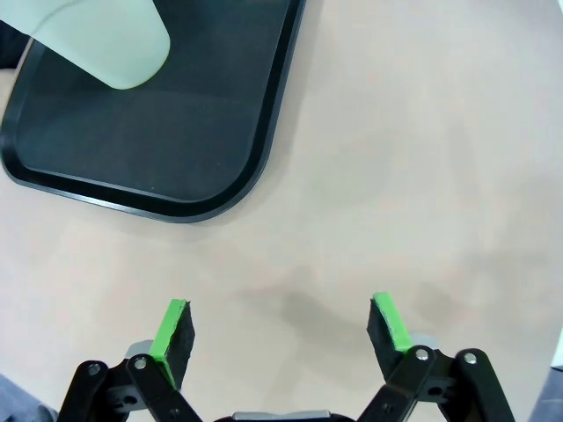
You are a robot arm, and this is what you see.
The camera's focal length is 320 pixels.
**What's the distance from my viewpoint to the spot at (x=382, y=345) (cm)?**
Its depth is about 11.4 cm.

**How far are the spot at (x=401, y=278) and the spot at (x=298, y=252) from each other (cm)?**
I get 7.3 cm.

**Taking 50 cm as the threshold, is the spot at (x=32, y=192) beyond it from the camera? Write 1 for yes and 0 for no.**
0

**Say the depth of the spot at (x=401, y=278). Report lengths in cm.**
Somewhere near 20.4 cm.

